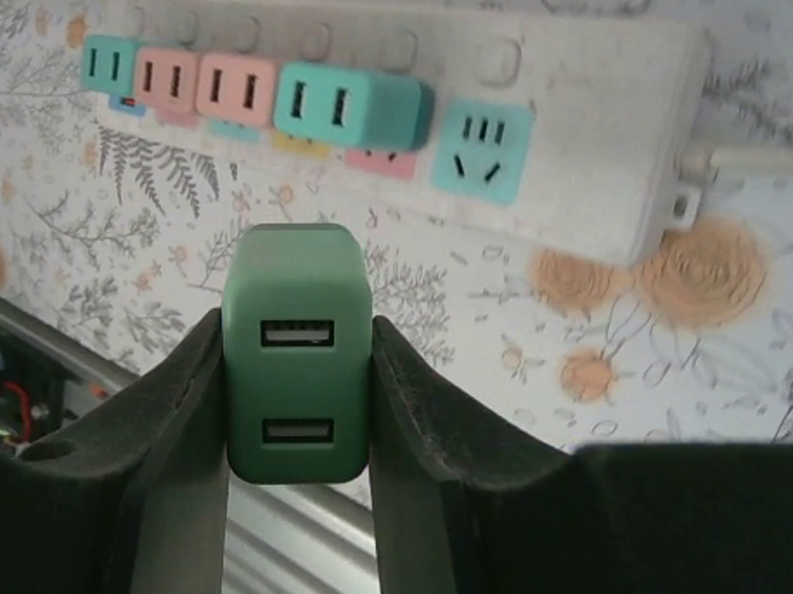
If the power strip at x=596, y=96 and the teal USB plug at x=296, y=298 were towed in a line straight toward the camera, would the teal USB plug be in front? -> yes
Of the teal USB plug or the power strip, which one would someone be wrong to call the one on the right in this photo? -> the teal USB plug
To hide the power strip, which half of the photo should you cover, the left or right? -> right
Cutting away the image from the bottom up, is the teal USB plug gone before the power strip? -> yes
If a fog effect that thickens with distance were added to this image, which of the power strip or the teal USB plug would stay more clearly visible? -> the teal USB plug
